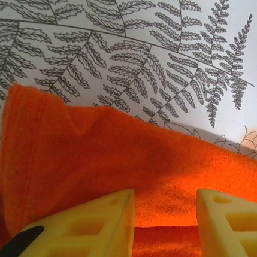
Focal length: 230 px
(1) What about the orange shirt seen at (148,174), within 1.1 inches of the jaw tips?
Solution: Yep.
